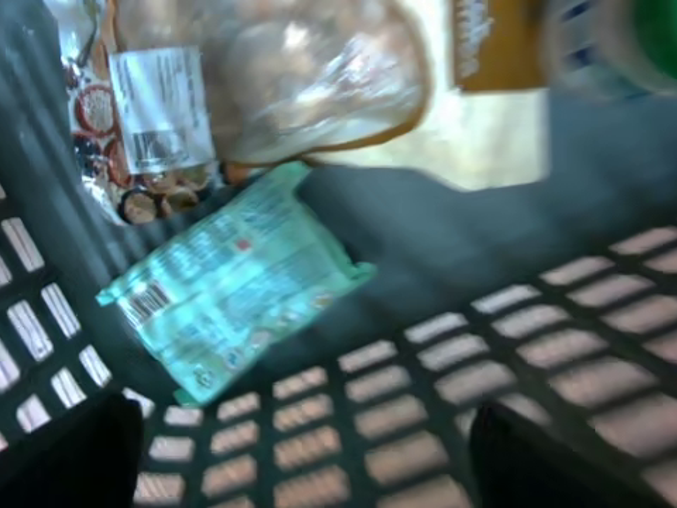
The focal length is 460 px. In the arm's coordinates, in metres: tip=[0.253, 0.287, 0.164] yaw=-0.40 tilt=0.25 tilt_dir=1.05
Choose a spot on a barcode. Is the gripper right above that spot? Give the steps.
Barcode: pixel (147, 302)
Where the gripper would land: (294, 275)
Error right in the picture ≈ -0.071 m
Error up in the picture ≈ -0.017 m
Picture right, in the arm's axes = (cos(yaw), sin(yaw)) = (cos(-0.40), sin(-0.40)) = (0.921, -0.389)
Picture up, in the arm's axes = (-sin(yaw), cos(yaw)) = (0.389, 0.921)
Move = error right × picture right + error up × picture up = -0.071 × (0.921, -0.389) + (-0.017) × (0.389, 0.921) = (-0.072, 0.012) m
Target = tip + move = (0.253, 0.287) + (-0.072, 0.012) = (0.181, 0.299) m
Length of the move = √((-0.072)² + 0.012²) = 0.073 m
Lined up (within 0.02 m)? 0.073 ≥ 0.02, so no
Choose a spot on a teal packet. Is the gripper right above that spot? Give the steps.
Teal packet: pixel (240, 281)
Where the gripper would land: (294, 275)
Error right in the picture ≈ -0.024 m
Error up in the picture ≈ -0.004 m
Picture right, in the arm's axes = (cos(yaw), sin(yaw)) = (cos(-0.40), sin(-0.40)) = (0.921, -0.389)
Picture up, in the arm's axes = (-sin(yaw), cos(yaw)) = (0.389, 0.921)
Move = error right × picture right + error up × picture up = -0.024 × (0.921, -0.389) + (-0.004) × (0.389, 0.921) = (-0.024, 0.006) m
Target = tip + move = (0.253, 0.287) + (-0.024, 0.006) = (0.229, 0.293) m
Length of the move = √((-0.024)² + 0.006²) = 0.025 m
Lined up (within 0.02 m)? 0.025 ≥ 0.02, so no
